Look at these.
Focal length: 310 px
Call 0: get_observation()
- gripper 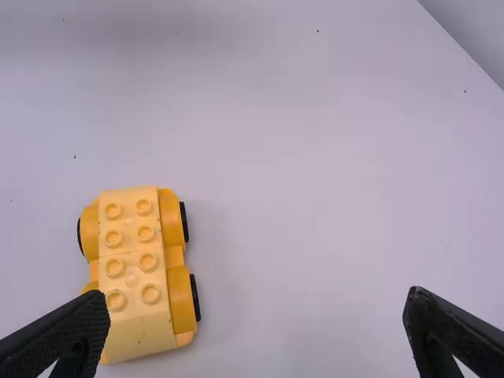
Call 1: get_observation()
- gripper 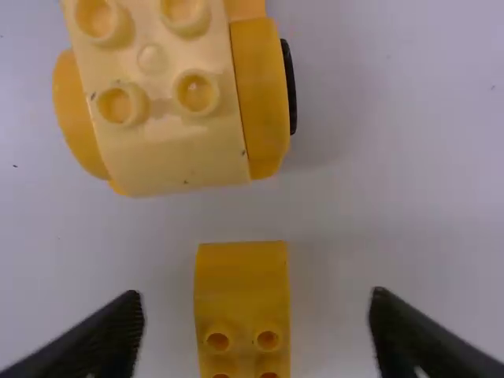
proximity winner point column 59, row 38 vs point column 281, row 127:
point column 281, row 127
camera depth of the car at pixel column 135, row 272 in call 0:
15.3 centimeters
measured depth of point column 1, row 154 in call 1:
10.5 centimeters
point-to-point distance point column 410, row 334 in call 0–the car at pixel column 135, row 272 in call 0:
12.2 centimeters
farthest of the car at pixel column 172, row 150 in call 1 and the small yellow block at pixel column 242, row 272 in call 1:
the small yellow block
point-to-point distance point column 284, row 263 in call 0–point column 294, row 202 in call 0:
4.8 centimeters
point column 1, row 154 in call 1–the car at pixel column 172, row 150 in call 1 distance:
7.9 centimeters
